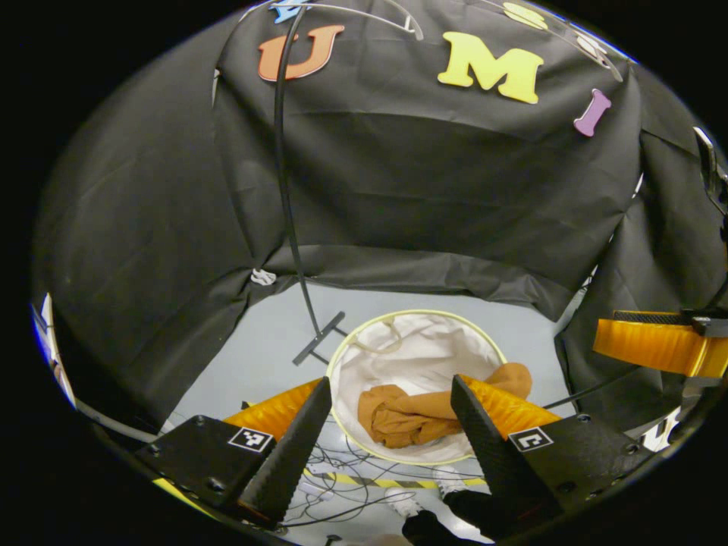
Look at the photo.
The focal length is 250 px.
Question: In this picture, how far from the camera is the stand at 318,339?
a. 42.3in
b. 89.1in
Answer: a

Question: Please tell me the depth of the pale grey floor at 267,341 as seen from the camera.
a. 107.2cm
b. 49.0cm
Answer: a

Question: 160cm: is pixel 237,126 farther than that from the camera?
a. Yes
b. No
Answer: b

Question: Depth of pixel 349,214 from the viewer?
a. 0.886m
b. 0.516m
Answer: a

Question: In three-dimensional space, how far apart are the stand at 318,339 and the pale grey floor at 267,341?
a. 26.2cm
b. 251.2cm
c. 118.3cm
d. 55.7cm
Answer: a

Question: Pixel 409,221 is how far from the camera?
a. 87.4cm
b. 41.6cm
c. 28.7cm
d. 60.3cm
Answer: a

